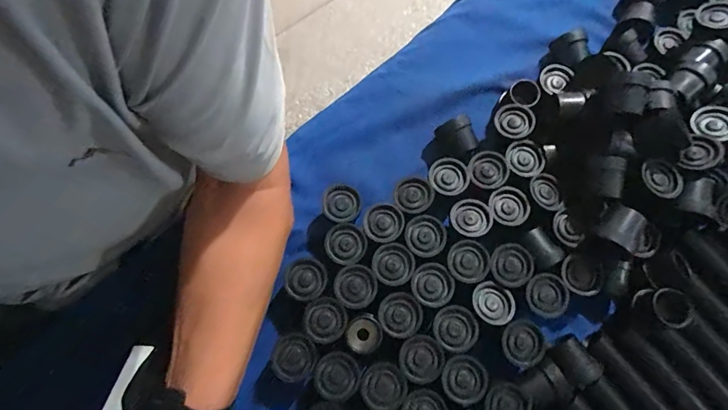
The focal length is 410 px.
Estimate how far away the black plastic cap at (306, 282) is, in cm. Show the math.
Edge pixels: (306, 257), (306, 302)
True size ≈ 3.8 cm
Apparent size = 302 - 257 = 45 px
Distance from the camera = focal length * true size / apparent size = 410 * 3.8 / 45 = 34.6 cm
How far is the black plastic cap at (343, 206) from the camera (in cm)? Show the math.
Edge pixels: (340, 184), (340, 223)
True size ≈ 3.5 cm
Apparent size = 223 - 184 = 39 px
Distance from the camera = focal length * true size / apparent size = 410 * 3.5 / 39 = 36.8 cm
